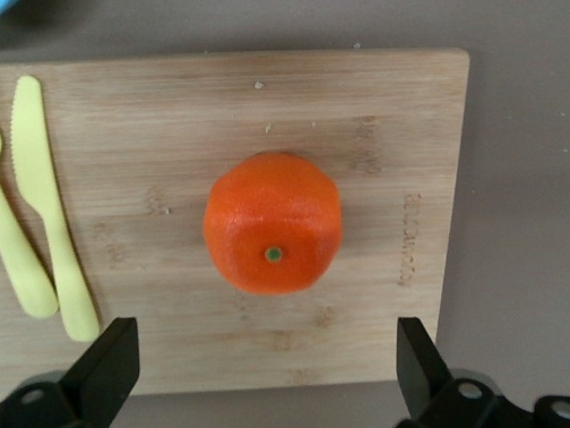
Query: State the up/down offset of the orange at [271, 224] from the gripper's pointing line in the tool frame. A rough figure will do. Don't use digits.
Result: Twenty-nine millimetres up.
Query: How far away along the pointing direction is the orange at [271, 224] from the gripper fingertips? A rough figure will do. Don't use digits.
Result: Forty-five millimetres.
